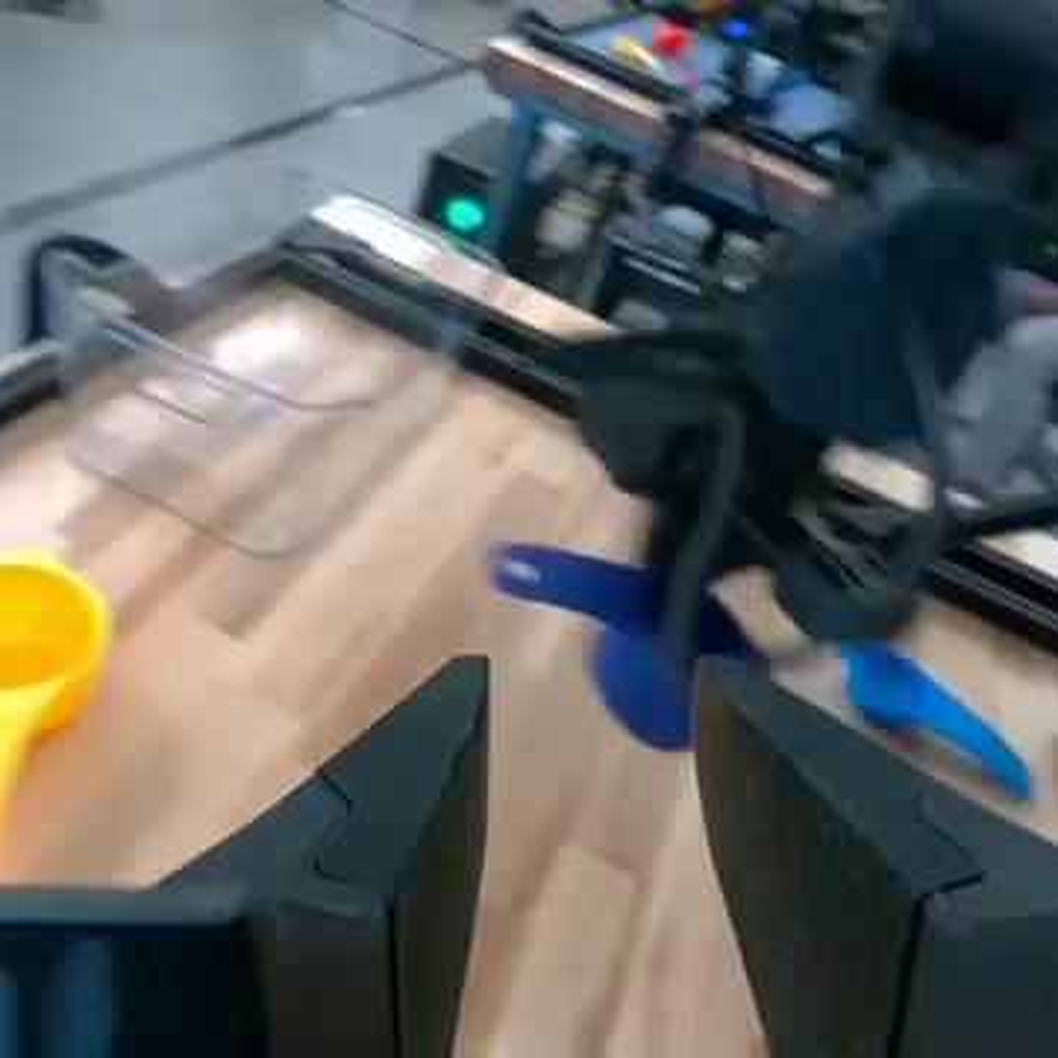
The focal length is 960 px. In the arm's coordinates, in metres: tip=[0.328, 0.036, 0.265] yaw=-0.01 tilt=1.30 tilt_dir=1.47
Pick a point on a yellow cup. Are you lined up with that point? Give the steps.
Yellow cup: pixel (13, 627)
Where the gripper would land if it went straight down: below the picture
Offset right in the picture ~ -0.157 m
Offset up in the picture ~ 0.223 m
Picture right, in the arm's axes = (cos(yaw), sin(yaw)) = (cos(-0.01), sin(-0.01)) = (1.000, -0.010)
Picture up, in the arm's axes = (-sin(yaw), cos(yaw)) = (0.010, 1.000)
Move = offset right * picture right + offset up * picture up = -0.157 * (1.000, -0.010) + 0.223 * (0.010, 1.000) = (-0.155, 0.225) m
New position = tip + move = (0.328, 0.036) + (-0.155, 0.225) = (0.173, 0.261) m
Length of the move = sqrt((-0.155)**2 + 0.225**2) = 0.273 m
Lined up (within 0.02 m)? 0.273 >= 0.02, so no
